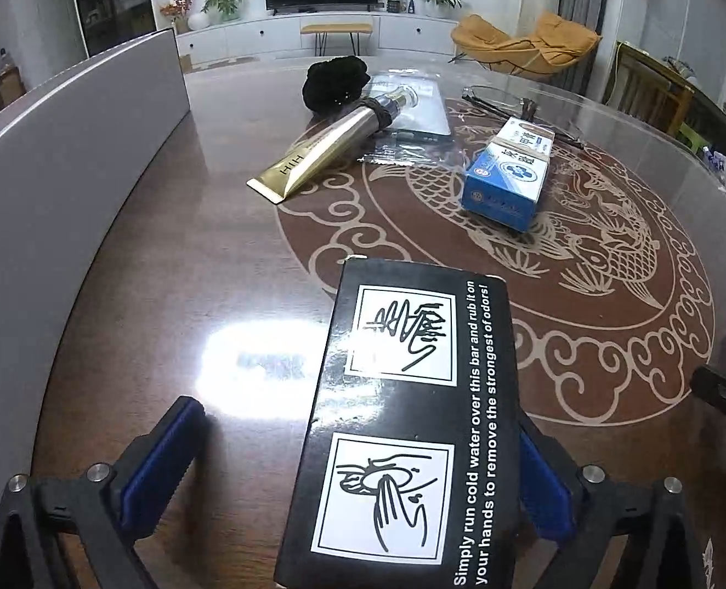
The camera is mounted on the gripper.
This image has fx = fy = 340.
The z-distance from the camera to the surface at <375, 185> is 20.0cm.
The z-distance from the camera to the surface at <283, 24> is 198.2cm.
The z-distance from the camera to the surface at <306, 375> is 12.4cm.
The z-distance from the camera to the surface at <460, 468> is 7.3cm.
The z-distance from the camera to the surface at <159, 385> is 11.7cm.
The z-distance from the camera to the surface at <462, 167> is 22.0cm.
